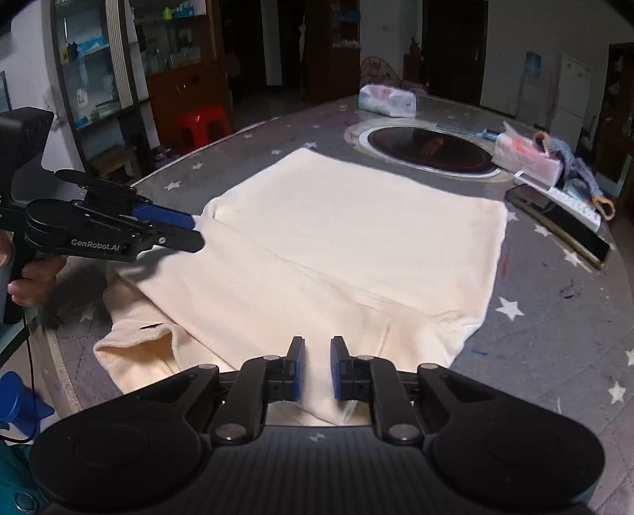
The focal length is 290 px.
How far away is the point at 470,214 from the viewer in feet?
0.891

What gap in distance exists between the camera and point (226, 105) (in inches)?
78.10

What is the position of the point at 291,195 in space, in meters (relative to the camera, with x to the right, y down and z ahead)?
(-0.026, -0.083, 0.303)

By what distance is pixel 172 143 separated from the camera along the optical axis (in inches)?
63.56

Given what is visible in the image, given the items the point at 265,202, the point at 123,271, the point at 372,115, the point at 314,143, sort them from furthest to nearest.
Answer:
the point at 372,115 > the point at 314,143 > the point at 265,202 > the point at 123,271

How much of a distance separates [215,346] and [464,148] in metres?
0.518

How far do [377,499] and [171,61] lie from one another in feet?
8.123

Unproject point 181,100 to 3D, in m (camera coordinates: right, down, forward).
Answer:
(-0.953, -1.230, 1.642)

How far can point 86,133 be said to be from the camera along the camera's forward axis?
107.0 centimetres

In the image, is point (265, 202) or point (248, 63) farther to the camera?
point (248, 63)

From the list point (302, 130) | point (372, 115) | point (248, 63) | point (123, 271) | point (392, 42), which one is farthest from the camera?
point (248, 63)

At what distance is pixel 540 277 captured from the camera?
21.5cm

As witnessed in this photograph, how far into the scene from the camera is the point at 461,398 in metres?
0.069

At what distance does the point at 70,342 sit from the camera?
17.8cm

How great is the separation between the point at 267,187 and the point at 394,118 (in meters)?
0.425

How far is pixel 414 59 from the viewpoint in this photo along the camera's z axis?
319.3cm

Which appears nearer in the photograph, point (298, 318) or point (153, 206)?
point (298, 318)

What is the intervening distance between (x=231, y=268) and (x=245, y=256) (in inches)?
0.56

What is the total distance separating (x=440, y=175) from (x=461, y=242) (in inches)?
6.45

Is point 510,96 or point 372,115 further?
point 510,96

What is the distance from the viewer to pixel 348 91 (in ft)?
11.292

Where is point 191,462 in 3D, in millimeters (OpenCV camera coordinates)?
(-24, 36, 44)

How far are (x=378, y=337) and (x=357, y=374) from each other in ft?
0.225
